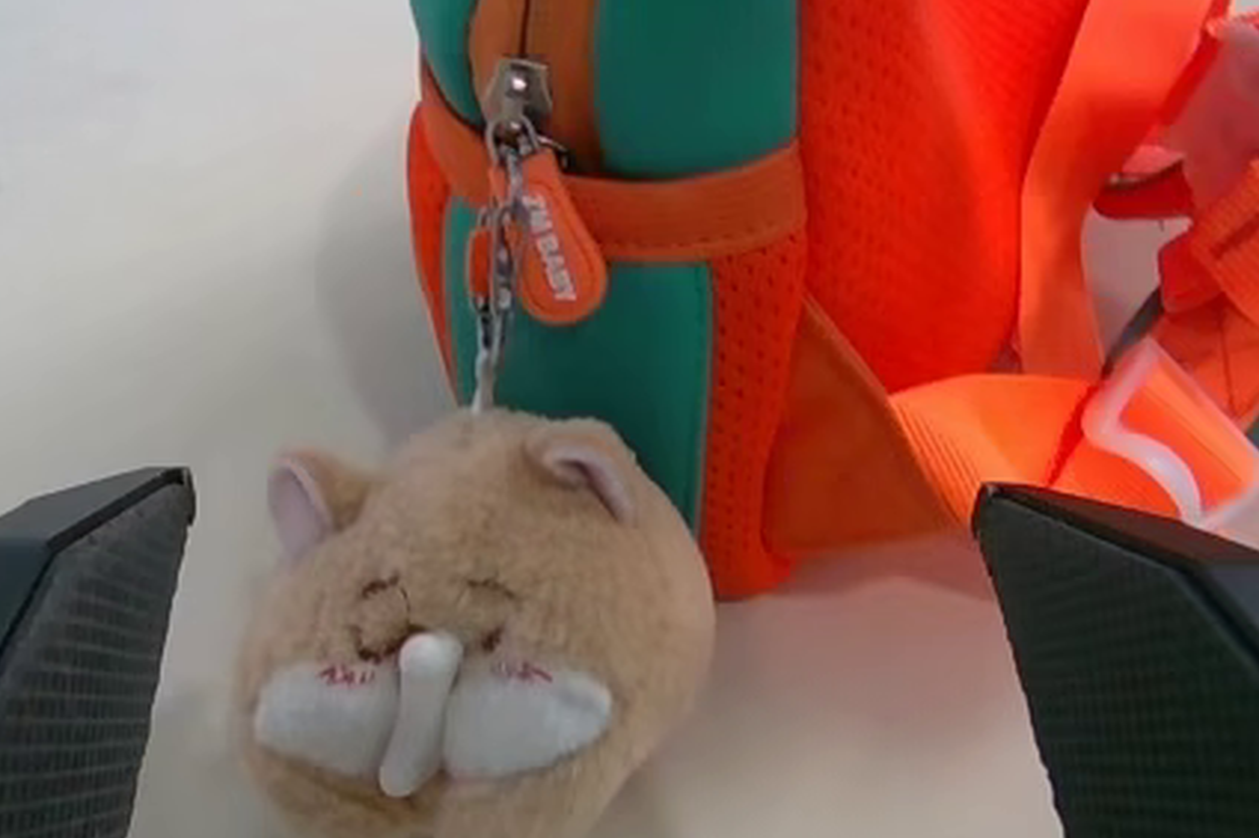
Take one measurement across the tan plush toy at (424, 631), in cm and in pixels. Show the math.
Actual size ≈ 6.0 cm
Opposite edges: (257, 615), (709, 660)
Size in the image = √((709 − 257)² + (660 − 615)²) = 454 px
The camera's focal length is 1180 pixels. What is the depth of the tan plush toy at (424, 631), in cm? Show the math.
Distance = focal length × actual size / size in the image = 1180 × 6.0 / 454 = 15.6 cm
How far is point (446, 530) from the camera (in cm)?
14.8
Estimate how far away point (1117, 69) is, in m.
0.206
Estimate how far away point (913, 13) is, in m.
0.159
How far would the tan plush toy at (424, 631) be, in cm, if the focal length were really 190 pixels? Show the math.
Distance = focal length × actual size / size in the image = 190 × 6.0 / 454 = 2.5 cm
